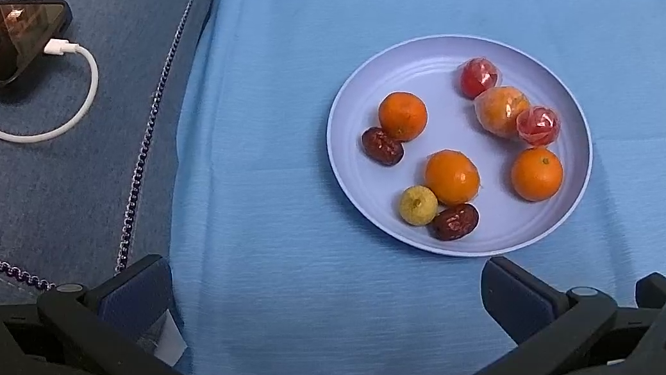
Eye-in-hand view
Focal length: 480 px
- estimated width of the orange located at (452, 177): 4.0 cm
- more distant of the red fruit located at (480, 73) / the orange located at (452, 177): the red fruit
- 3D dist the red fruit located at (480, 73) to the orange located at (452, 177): 10.3 cm
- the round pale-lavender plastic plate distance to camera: 39.2 cm
